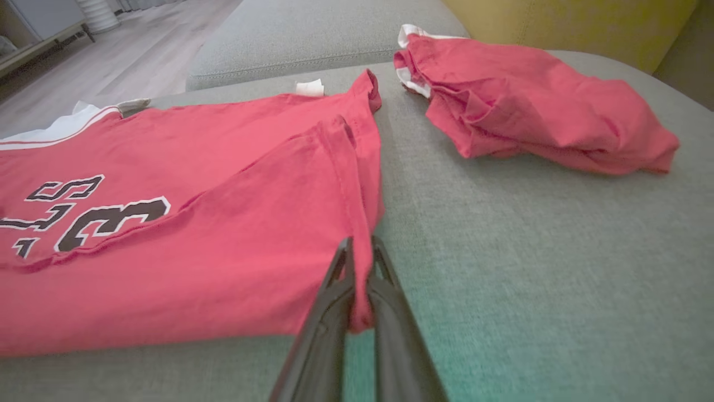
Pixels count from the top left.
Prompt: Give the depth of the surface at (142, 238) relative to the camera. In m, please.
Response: 0.159 metres.

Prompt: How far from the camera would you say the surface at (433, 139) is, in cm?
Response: 20.8 centimetres.

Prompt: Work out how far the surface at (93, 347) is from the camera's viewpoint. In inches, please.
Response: 5.0 inches.

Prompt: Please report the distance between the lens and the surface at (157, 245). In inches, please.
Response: 6.1 inches.

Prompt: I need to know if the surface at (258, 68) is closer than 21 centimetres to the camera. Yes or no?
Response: No.

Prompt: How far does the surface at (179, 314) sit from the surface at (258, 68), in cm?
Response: 47.3 centimetres.

